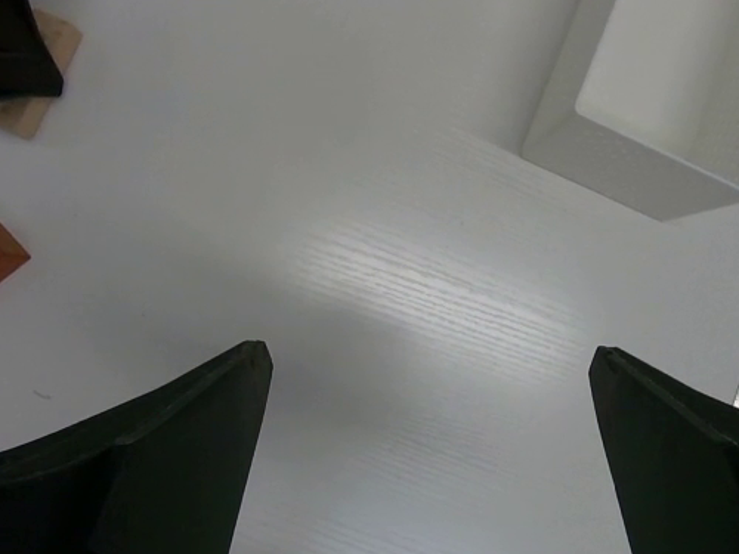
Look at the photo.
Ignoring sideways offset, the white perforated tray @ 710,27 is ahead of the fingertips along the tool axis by 33.9 cm.
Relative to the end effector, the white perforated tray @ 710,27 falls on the right.
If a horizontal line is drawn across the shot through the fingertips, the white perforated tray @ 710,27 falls above it.
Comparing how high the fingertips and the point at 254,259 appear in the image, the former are lower.
